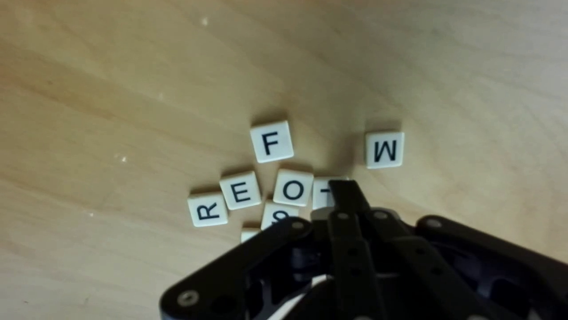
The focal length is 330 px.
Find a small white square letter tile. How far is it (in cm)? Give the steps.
Pixel: (385, 142)
Opposite edges: (365, 150), (403, 150)
Apparent size = 403 − 365 = 38 px
Physical size ≈ 1.9 cm
Depth = focal length × physical size ÷ apparent size = 330 × 1.9 ÷ 38 = 16.5 cm
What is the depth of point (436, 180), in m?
0.178
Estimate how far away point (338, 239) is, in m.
0.105
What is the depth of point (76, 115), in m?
0.155
